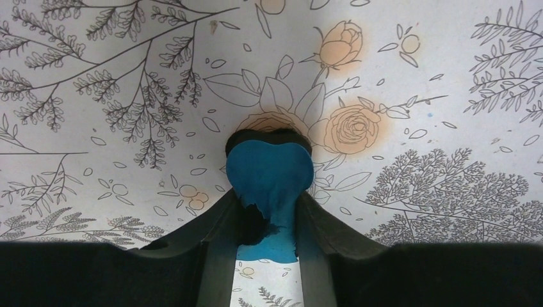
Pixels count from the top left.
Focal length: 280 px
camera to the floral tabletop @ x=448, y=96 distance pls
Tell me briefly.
The floral tabletop @ x=448, y=96 appears at a camera distance of 12.6 centimeters.
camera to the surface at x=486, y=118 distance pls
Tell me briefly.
The surface at x=486, y=118 appears at a camera distance of 13.2 centimeters.
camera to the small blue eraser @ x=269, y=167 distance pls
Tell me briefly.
The small blue eraser @ x=269, y=167 appears at a camera distance of 11.7 centimeters.
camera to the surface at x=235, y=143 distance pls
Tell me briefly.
The surface at x=235, y=143 appears at a camera distance of 12.1 centimeters.
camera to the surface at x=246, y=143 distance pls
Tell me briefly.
The surface at x=246, y=143 appears at a camera distance of 11.6 centimeters.
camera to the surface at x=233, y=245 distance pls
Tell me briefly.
The surface at x=233, y=245 appears at a camera distance of 11.7 centimeters.
